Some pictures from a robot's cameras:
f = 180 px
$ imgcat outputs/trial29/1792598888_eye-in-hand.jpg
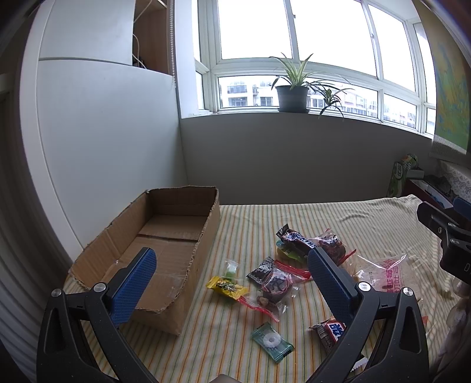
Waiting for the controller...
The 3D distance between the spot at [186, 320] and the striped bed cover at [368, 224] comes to 36.5 cm.
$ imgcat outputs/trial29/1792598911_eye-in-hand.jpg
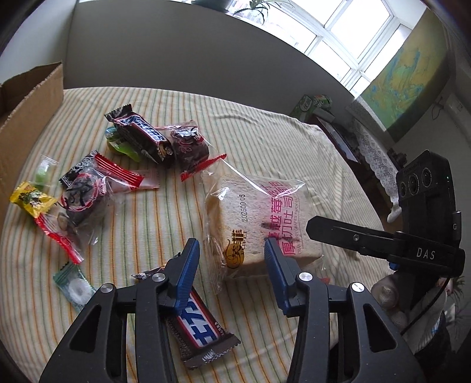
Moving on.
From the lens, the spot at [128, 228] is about 12.1 cm away.
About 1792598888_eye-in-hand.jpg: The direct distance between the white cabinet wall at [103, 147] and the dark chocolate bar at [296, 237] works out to 41.4 cm.
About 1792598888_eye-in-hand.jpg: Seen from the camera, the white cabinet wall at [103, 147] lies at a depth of 31.2 cm.
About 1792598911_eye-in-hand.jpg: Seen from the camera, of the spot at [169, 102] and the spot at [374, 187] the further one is the spot at [374, 187].
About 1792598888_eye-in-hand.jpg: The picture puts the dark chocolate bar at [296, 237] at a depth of 24.9 cm.
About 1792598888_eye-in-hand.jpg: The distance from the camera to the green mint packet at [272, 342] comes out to 13.8 cm.
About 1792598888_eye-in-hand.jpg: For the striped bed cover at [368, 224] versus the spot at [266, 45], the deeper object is the spot at [266, 45].
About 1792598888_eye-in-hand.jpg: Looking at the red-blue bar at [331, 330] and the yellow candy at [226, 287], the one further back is the yellow candy.
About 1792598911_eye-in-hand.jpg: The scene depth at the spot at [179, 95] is 25.5 cm.
